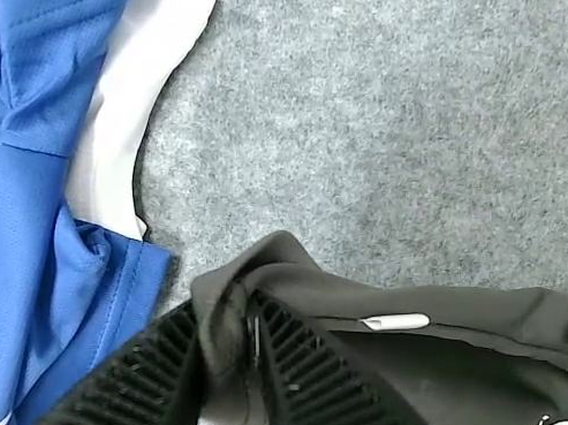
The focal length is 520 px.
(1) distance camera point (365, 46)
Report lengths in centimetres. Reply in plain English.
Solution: From where the picture was taken, point (365, 46) is about 22.1 centimeters away.
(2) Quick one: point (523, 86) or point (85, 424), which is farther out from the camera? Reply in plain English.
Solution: Of the two, point (85, 424) and point (523, 86), the farther is point (523, 86).
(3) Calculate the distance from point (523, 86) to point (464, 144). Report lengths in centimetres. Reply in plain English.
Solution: Straight-line distance, point (523, 86) to point (464, 144): 3.3 centimeters.
